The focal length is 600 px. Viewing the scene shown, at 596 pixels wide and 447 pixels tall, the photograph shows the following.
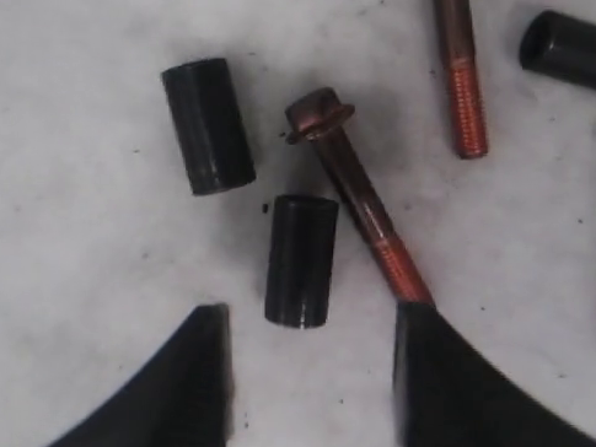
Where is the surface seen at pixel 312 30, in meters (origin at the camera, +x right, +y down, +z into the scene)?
(0.004, -0.053, 0.163)

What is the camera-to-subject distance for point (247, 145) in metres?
0.16

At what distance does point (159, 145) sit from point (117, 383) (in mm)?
67

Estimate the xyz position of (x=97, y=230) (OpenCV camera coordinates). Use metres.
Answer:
(-0.054, 0.002, 0.165)

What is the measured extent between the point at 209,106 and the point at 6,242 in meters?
0.07

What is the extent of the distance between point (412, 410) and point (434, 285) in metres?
0.08

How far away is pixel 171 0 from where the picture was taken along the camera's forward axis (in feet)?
0.52

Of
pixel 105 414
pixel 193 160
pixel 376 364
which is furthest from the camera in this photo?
pixel 376 364

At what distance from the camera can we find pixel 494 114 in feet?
0.57

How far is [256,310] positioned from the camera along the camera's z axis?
175 millimetres

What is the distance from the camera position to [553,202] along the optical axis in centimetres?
18.0

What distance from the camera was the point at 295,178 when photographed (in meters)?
0.17

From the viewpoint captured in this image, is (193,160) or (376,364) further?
(376,364)

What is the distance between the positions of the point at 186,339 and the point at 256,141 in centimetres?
7.8

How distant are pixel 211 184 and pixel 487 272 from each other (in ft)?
0.28

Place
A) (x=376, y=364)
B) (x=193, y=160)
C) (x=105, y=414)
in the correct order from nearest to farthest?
(x=105, y=414) < (x=193, y=160) < (x=376, y=364)

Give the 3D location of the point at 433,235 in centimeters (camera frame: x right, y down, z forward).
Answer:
(4.0, 0.3, 17.8)

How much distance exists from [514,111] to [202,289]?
0.338ft

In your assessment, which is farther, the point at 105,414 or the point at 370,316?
the point at 370,316

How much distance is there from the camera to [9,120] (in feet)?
0.52

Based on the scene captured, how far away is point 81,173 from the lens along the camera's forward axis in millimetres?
162

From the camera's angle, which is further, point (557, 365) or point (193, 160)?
point (557, 365)

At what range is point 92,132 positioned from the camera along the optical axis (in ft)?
0.53
